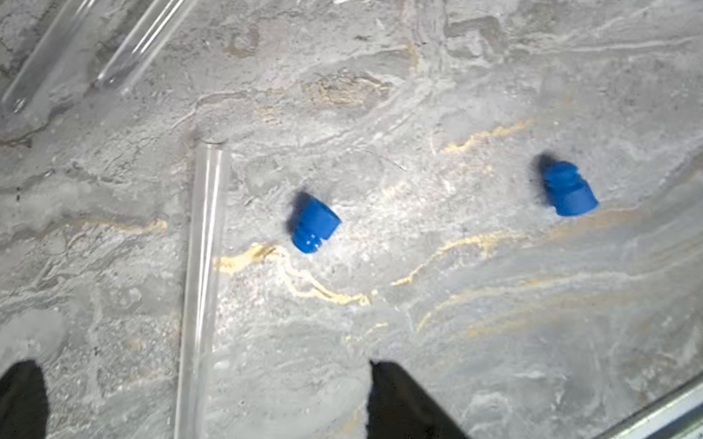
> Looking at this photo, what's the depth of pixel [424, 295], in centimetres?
It's about 25.8 centimetres away.
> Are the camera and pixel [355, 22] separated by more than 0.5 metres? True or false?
false
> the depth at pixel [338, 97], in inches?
Somewhere near 8.6 inches.
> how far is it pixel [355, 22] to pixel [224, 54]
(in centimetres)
That's roughly 6.0 centimetres.
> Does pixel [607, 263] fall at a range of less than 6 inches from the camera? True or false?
false
